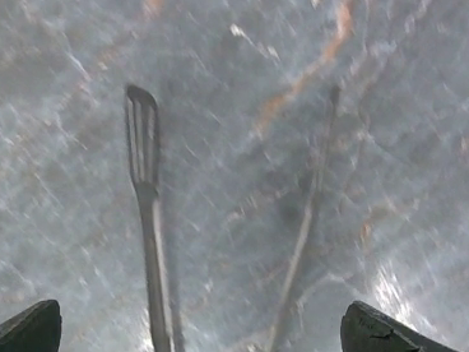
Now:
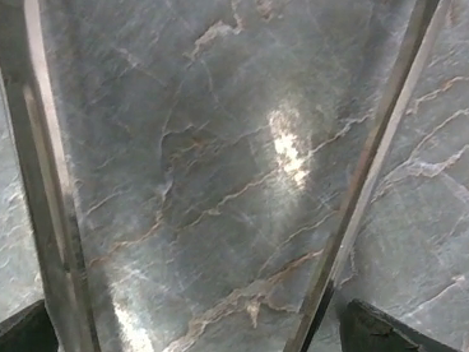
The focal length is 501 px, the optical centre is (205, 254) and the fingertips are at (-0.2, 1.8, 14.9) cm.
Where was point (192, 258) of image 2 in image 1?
[220, 320]
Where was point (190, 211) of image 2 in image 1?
[220, 297]
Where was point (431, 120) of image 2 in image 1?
[336, 257]
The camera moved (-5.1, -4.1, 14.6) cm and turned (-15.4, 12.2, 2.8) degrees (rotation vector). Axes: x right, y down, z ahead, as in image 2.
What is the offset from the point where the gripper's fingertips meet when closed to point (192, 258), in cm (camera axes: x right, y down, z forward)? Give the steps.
Same point in image 1: (220, 320)
Lens distortion: small
Corrected for the turn = (220, 320) rotated by (15.4, -12.2, -2.8) degrees = (112, 186)
Disparity in x = 112 - 192 = -80 px
Pixels from centre = 112 - 205 = -93 px
Depth = (focal length × move right - pixels from centre × move ahead) / disparity = (501 × (-5.1) - (-93) × 14.6) / (-80) = (-2555.1 - (-1357.8)) / (-80) = -1197.3 / (-80) = 15.0 cm
Right of the camera = (x - centre x) × depth / focal length = (192 - 205) × 15.0 / 501 = -0.4 cm
Down from the camera = (y - centre y) × depth / focal length = (258 - 254) × 15.0 / 501 = 0.1 cm
Offset = (right, down, depth) - fingertips = (-0.4, 0.1, 15.0) - (-0.2, 1.8, 14.9) = (-0.2, -1.7, 0.1) cm
Between the fingers? maybe
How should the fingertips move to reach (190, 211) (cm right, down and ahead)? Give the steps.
Same point in image 1: (220, 297)
Lens distortion: small
Corrected for the turn = (220, 297) rotated by (15.4, -12.2, -2.8) degrees = (110, 162)
Disparity in x = 110 - 190 = -80 px
Pixels from centre = 110 - 205 = -95 px
Depth = (focal length × move right - pixels from centre × move ahead) / disparity = (501 × (-5.1) - (-95) × 14.6) / (-80) = (-2555.1 - (-1387)) / (-80) = -1168.1 / (-80) = 14.6 cm
Right of the camera = (x - centre x) × depth / focal length = (190 - 205) × 14.6 / 501 = -0.4 cm
Down from the camera = (y - centre y) × depth / focal length = (211 - 254) × 14.6 / 501 = -1.3 cm
Offset = (right, down, depth) - fingertips = (-0.4, -1.3, 14.6) - (-0.2, 1.8, 14.9) = (-0.2, -3.1, -0.3) cm
Between the fingers? no
